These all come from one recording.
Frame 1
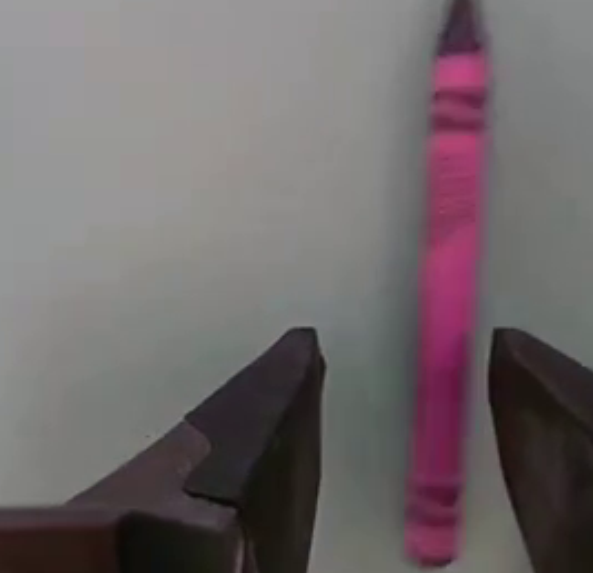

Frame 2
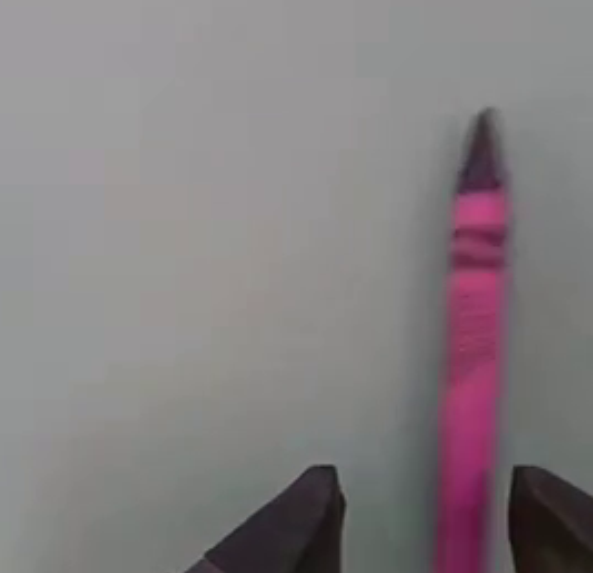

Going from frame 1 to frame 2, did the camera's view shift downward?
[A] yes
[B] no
B
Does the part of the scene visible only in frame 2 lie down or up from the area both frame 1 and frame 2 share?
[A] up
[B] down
A
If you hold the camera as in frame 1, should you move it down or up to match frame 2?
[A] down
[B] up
B
